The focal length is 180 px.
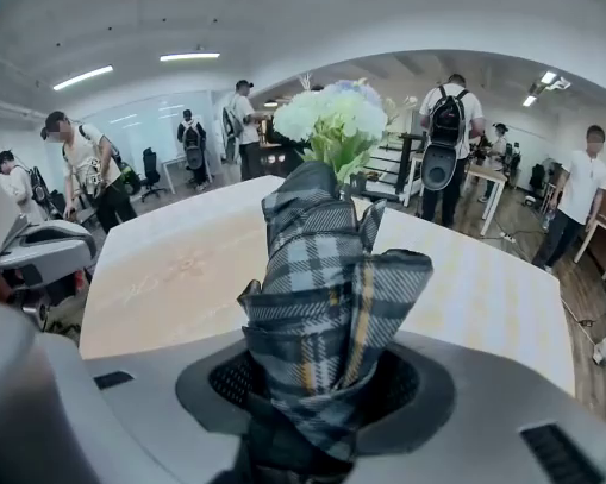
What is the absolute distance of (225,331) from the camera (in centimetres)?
24.3

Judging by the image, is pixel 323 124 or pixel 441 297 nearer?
pixel 323 124

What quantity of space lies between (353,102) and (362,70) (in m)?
5.412

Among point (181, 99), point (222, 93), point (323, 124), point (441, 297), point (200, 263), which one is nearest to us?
point (323, 124)

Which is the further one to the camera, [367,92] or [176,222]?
[176,222]

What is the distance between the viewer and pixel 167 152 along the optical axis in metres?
3.477

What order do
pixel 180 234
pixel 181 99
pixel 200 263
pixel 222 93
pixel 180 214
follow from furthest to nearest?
pixel 222 93
pixel 181 99
pixel 180 214
pixel 180 234
pixel 200 263

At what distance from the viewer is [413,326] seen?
227mm

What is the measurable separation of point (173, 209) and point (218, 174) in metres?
4.951

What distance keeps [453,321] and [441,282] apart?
8.7cm

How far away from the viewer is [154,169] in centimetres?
329.7

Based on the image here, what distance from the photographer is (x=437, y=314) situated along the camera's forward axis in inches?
9.26

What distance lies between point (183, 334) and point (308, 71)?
172.37 inches

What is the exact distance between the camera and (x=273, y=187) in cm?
78.6

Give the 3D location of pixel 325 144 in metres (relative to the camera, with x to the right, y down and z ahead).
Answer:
(0.031, -0.139, 0.234)

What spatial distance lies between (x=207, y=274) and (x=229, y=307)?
0.345 feet

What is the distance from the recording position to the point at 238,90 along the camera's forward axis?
204.7 cm

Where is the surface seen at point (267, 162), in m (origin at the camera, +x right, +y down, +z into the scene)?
(-0.226, -0.493, 1.049)

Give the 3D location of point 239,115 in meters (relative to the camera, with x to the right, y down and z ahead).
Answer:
(-0.928, -1.797, 2.187)

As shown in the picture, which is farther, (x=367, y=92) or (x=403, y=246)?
(x=403, y=246)

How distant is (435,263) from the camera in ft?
1.076

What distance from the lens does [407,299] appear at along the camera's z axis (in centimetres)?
7.1

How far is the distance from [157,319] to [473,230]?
3052 millimetres
